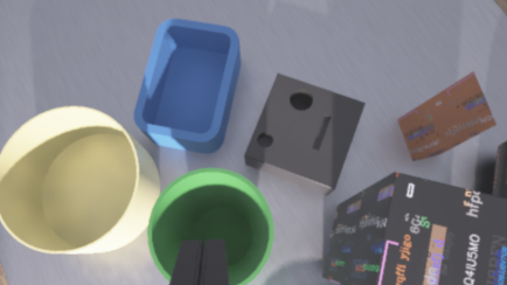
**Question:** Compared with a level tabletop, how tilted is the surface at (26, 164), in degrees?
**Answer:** 90

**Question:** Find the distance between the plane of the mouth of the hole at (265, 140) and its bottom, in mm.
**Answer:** 12

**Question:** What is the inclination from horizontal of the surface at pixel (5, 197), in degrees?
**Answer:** 90

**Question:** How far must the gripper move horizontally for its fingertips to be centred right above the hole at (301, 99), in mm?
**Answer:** 151

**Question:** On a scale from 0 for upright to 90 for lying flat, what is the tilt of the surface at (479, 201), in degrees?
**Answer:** 90

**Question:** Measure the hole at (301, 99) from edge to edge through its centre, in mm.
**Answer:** 21

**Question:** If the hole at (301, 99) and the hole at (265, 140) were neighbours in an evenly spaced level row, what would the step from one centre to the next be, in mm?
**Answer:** 50

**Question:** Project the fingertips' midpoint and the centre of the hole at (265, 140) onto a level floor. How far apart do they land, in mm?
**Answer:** 105

